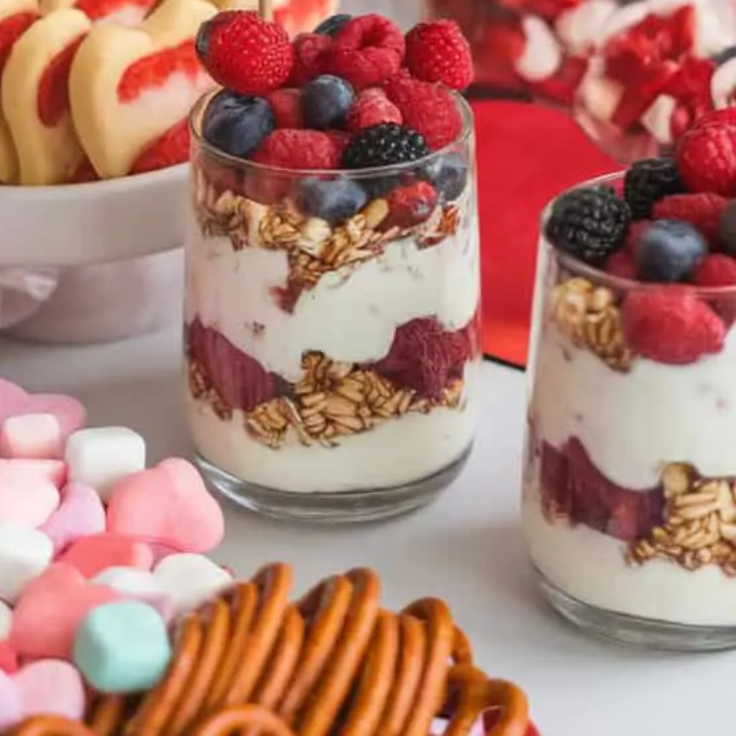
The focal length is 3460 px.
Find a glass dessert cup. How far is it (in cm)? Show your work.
Location: (330, 330)
Edges: (327, 521), (338, 169)
Apparent size = √((338 - 327)² + (521 - 169)²) = 352 px
Physical size ≈ 8.9 cm
Distance from the camera = focal length × physical size / apparent size = 3460 × 8.9 / 352 = 87.5 cm
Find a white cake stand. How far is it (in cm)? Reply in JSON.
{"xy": [31, 235], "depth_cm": 93.5}
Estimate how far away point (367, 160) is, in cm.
86.0
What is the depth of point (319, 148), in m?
0.860
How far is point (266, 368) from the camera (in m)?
0.874
